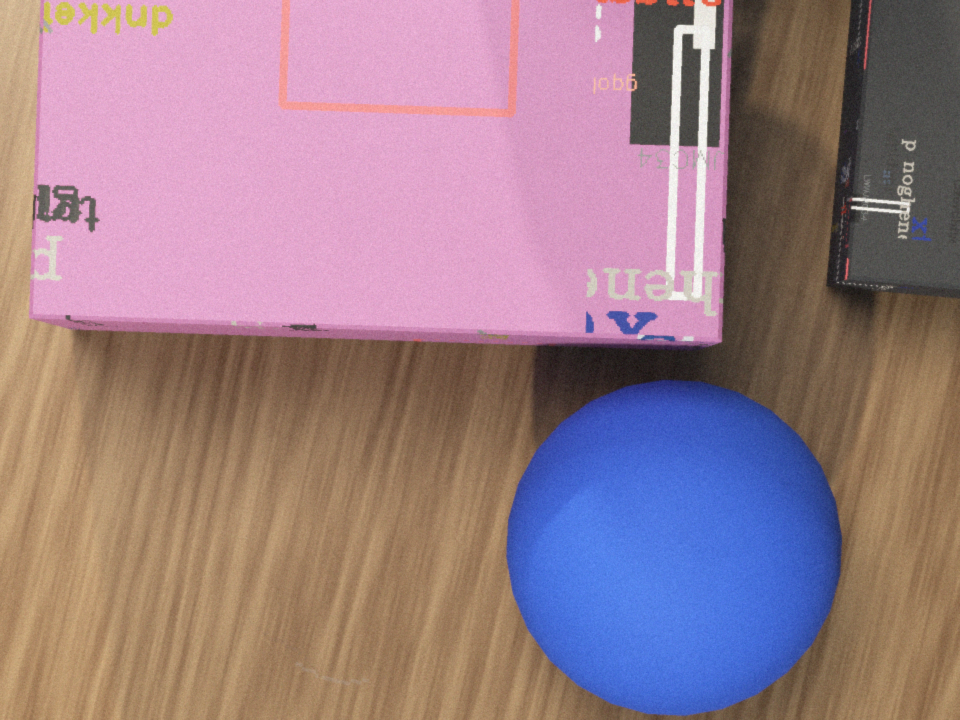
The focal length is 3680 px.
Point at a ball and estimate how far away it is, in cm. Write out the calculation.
Pixel: (674, 547)
Opposite edges: (609, 393), (739, 701)
Apparent span = √((739 - 609)² + (701 - 393)²) = 334 px
Physical span ≈ 6.5 cm
Depth = focal length × physical span / apparent span = 3680 × 6.5 / 334 = 71.6 cm
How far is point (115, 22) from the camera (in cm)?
69.0
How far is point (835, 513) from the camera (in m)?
0.725
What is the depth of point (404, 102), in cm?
69.0
